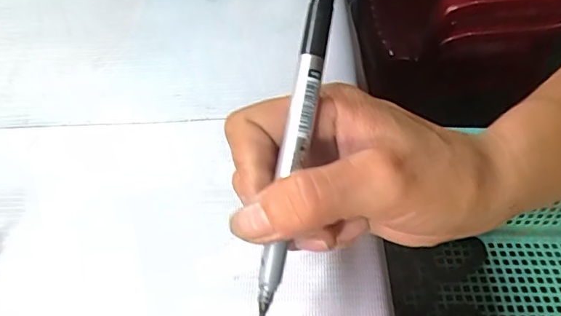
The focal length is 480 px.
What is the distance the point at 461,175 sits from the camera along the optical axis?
6.81 inches

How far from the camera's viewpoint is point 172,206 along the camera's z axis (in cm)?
25.9

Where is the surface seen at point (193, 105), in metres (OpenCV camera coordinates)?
(-0.054, -0.032, 0.301)

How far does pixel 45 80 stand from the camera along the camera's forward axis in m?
0.332

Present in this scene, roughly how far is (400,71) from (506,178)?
66.9 cm

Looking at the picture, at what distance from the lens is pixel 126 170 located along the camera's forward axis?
27.5 centimetres

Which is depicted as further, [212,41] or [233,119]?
[212,41]

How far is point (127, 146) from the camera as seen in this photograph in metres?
0.288

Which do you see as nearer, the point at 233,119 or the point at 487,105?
the point at 233,119

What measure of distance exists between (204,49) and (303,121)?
18.2 centimetres

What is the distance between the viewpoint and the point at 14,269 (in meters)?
0.241

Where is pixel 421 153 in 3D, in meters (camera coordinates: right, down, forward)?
(0.050, -0.001, 0.169)

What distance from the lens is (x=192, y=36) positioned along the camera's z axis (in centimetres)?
34.7

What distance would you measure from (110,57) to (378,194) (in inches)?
9.92

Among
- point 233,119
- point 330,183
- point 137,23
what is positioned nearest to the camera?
point 330,183

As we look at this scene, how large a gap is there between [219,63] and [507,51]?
70.3 cm

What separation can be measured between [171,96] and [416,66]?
2.008ft

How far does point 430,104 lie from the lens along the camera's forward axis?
2.952ft

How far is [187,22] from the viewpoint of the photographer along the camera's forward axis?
361 millimetres

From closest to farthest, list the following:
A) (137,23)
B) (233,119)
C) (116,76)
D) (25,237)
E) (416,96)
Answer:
(233,119) < (25,237) < (116,76) < (137,23) < (416,96)

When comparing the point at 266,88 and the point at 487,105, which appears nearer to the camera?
the point at 266,88

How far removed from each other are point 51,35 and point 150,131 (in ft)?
0.475

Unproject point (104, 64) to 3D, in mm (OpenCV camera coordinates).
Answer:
(-122, -65, 335)
